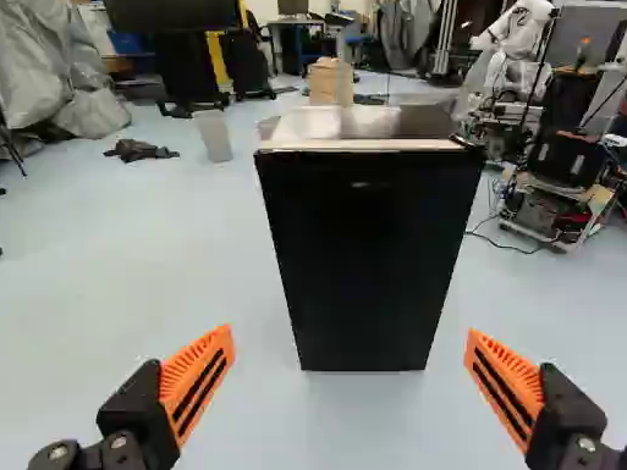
Which one is more distant from the lens: pixel [526, 128] or pixel [427, 276]? Return JSON.
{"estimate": "pixel [526, 128]"}
For this image, is pixel [155, 6] less than 20 ft away from the camera? Return JSON.
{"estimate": true}
Find the distance between pixel [27, 355] and the camera. Measure in feet. Return JSON.
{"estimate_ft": 4.2}
